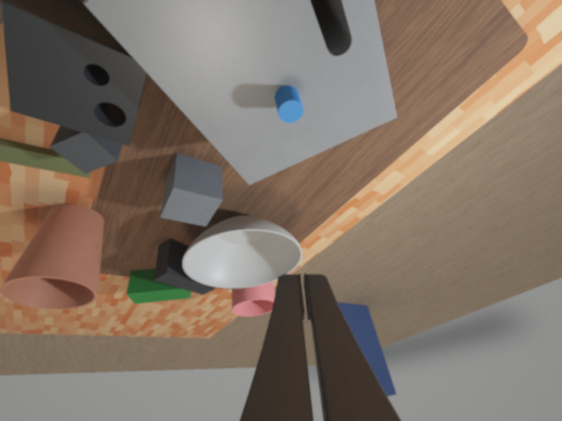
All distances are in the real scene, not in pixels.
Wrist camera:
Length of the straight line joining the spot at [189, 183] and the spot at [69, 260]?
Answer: 14.7 cm
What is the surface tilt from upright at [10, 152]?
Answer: 89°
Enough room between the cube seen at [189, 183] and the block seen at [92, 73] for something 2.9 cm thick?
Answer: yes
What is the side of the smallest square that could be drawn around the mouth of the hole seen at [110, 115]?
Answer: 2.1 cm
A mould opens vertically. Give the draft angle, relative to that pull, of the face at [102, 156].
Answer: 90°
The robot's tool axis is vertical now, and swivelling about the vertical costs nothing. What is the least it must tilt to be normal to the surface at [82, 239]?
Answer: 83°
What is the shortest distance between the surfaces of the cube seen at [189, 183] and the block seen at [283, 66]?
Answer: 4.8 cm
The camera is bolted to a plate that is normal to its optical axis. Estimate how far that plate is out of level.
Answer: 53°
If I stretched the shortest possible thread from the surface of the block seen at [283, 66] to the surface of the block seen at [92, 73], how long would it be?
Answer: 0.7 cm
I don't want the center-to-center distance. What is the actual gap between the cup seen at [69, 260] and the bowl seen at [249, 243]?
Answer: 9.0 cm
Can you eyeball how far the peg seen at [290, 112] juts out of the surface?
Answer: 1.8 cm
